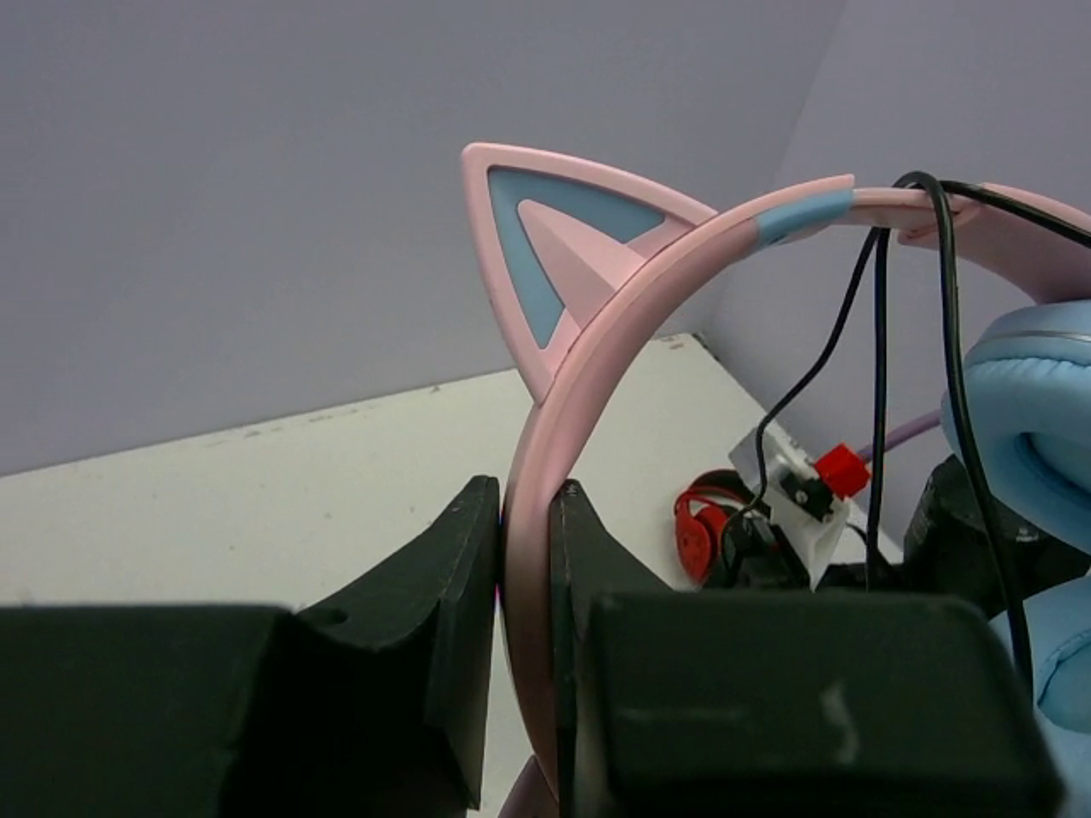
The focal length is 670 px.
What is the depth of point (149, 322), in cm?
64.6
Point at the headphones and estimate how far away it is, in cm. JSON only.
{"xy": [592, 251], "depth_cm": 13.2}
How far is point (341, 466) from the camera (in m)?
0.770
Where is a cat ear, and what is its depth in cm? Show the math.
Location: (566, 225)
Opposite edges: (463, 157), (612, 294)
Size in pixels = sqrt((612 - 463)^2 + (294 - 157)^2) = 202 px
Actual size ≈ 3.9 cm
Distance = focal length * actual size / size in pixels = 670 * 3.9 / 202 = 12.9 cm
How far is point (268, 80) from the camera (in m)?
0.553
